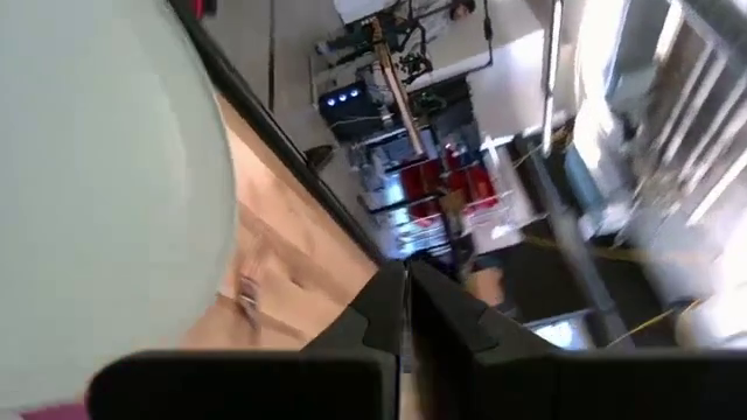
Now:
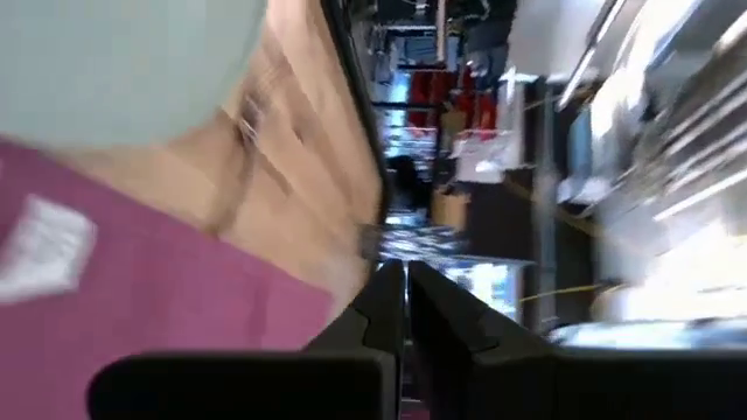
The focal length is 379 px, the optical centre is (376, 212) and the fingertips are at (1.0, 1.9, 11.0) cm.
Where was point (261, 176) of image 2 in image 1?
[270, 335]
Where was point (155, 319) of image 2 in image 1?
out of view
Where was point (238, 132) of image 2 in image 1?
[239, 307]
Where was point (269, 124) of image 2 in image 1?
[266, 287]
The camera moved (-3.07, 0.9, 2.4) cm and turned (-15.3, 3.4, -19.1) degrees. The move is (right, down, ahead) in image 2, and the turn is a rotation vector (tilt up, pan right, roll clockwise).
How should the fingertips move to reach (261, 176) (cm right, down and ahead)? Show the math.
In image 1: (270, 335)
Lens distortion: small
Corrected for the turn = (270, 335) rotated by (15.3, -3.4, 19.1) degrees = (232, 189)
Disparity in x = 232 - 261 = -29 px
Pixels from centre = 232 - 376 = -144 px
Depth = (focal length * move right - pixels from centre * move ahead) / disparity = (379 * (-3.07) - (-144) * 2.4) / (-29) = (-1163.53 - (-345.6)) / (-29) = -817.93 / (-29) = 28.2 cm
Right of the camera = (x - centre x) * depth / focal length = (261 - 376) * 28.2 / 379 = -8.6 cm
Down from the camera = (y - centre y) * depth / focal length = (176 - 212) * 28.2 / 379 = -2.7 cm
Offset = (right, down, depth) - fingertips = (-8.6, -2.7, 28.2) - (1.0, 1.9, 11.0) = (-9.6, -4.6, 17.2) cm
Would the fingertips close on that exact spot? no
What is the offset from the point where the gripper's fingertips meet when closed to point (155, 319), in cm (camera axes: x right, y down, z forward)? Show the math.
In image 1: out of view, so can't triangulate
Depth by eye ~ 18.8 cm
Right of the camera = (x - centre x) * depth / focal length = (155 - 376) * 18.8 / 379 = -11.0 cm
Down from the camera = (y - centre y) * depth / focal length = (319 - 212) * 18.8 / 379 = 5.3 cm
Offset = (right, down, depth) - fingertips = (-11.0, 5.3, 18.8) - (1.0, 1.9, 11.0) = (-12.0, 3.4, 7.8) cm
Would the fingertips close on that exact spot? no
